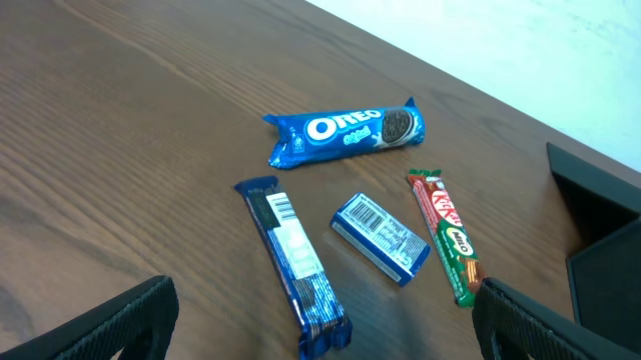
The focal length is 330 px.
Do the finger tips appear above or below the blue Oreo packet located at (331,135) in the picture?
Below
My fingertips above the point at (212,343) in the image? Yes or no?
Yes
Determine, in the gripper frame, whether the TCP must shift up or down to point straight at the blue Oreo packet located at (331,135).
down
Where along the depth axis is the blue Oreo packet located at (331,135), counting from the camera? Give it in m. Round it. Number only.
0.30
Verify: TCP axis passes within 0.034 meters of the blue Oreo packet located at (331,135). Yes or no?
Yes
